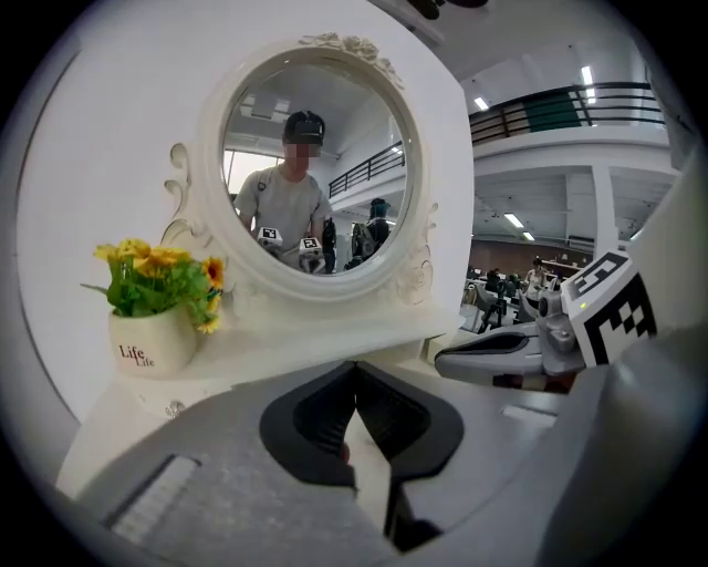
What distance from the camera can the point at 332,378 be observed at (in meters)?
0.083

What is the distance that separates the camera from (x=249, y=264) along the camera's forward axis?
0.248m

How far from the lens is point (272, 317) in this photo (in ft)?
0.985

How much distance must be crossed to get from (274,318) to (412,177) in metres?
0.490

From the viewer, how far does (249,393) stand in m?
0.062

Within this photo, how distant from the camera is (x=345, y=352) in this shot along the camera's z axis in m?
0.253

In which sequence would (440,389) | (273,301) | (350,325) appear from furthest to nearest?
(350,325) → (273,301) → (440,389)

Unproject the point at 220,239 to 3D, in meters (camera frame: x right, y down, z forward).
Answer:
(-0.206, -0.065, 0.219)

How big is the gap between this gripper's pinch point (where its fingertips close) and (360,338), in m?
0.195

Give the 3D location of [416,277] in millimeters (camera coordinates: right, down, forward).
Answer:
(173, -10, 434)

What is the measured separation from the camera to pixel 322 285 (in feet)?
1.051

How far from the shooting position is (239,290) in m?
0.258

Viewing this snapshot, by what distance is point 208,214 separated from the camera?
0.201 m

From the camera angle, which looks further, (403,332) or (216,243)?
(403,332)

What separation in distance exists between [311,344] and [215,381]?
15.3cm

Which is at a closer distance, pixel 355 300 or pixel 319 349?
pixel 319 349

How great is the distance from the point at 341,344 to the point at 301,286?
0.417ft

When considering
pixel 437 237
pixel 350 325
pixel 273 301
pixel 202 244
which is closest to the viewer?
pixel 202 244

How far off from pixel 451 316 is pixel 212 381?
0.551m

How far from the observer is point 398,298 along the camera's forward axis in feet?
1.452

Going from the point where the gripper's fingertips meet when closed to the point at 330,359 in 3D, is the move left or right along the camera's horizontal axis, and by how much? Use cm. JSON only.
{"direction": "left", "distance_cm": 4.2}

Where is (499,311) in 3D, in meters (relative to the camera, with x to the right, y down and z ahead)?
(1.573, 0.327, 1.437)

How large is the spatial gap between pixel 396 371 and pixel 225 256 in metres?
0.289

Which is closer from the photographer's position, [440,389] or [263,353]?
[440,389]

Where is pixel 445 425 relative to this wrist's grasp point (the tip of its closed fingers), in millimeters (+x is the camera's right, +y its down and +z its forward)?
(24, -3, -67)

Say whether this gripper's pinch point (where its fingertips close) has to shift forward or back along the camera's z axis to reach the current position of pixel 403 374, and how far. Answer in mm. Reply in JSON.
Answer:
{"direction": "back", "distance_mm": 27}

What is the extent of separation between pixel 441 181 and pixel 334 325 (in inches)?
21.19
